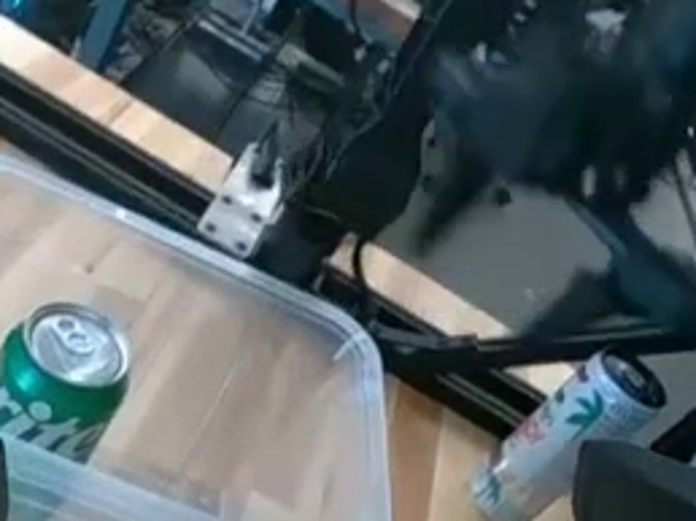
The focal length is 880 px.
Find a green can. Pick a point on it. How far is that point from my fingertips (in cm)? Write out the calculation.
Where the fingertips would meet: at (305, 482), depth ≈ 11.0 cm
Green can: at (60, 379), depth ≈ 41.2 cm
Forward = object depth − fingertip depth = 41.2 − 11.0 = 30.2 cm
Right of the fingertips ≈ -8.7 cm
Down from the fingertips ≈ 0.5 cm
Distance = √(forward² + right² + down²) = √(30.2² + (-8.7)² + 0.5²) = 31.4 cm
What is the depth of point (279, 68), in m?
2.788
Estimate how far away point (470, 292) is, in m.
2.927
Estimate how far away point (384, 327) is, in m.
0.763
